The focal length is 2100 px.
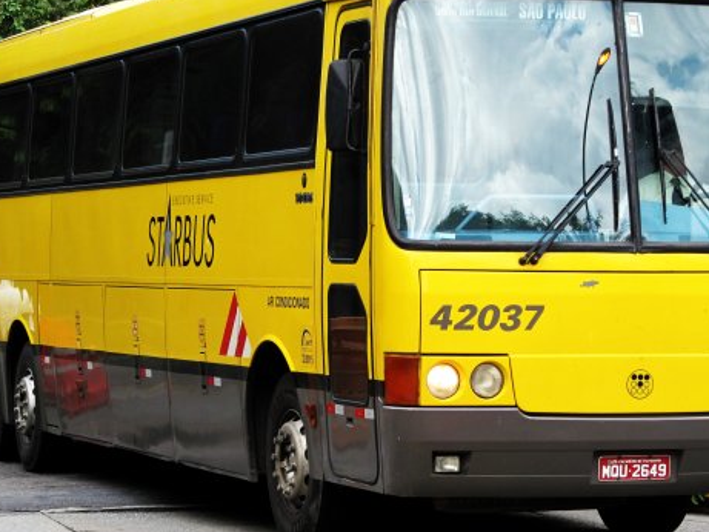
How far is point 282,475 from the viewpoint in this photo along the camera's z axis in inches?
464

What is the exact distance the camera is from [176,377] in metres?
13.5

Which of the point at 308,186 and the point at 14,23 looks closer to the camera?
the point at 308,186

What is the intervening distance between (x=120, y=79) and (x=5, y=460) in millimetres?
4234

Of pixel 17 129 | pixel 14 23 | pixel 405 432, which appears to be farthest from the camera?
pixel 14 23

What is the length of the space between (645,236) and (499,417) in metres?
1.21

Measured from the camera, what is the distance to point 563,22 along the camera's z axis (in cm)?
1071

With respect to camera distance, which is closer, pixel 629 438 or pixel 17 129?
pixel 629 438

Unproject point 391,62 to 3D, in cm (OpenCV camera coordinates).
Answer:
(18, -102, 1051)

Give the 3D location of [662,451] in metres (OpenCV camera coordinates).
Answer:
(1.54, 0.93, 10.49)

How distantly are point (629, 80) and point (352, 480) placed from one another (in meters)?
2.48

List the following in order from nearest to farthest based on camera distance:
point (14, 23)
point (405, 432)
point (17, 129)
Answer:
1. point (405, 432)
2. point (17, 129)
3. point (14, 23)

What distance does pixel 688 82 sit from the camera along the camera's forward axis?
426 inches

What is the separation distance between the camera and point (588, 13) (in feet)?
35.3

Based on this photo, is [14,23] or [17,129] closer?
[17,129]

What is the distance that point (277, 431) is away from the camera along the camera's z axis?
11845 millimetres

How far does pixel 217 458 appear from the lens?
1279 cm

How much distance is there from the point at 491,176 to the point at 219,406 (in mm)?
3058

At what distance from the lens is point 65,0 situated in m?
50.6

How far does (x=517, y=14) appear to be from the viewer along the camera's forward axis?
10.7 metres

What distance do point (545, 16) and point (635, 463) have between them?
2312 mm

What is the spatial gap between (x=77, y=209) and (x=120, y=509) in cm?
265

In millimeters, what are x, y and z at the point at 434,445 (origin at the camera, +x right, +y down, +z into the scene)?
(385, 862, 10125)
